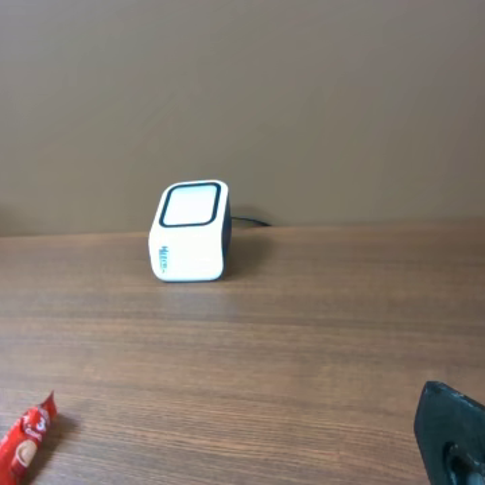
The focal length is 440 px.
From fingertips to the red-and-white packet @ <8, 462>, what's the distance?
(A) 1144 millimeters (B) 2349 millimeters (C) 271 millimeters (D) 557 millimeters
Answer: (C)
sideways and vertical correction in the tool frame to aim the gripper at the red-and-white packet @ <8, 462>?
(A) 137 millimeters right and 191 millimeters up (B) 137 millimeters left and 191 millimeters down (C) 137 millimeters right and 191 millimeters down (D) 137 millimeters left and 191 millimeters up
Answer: (B)
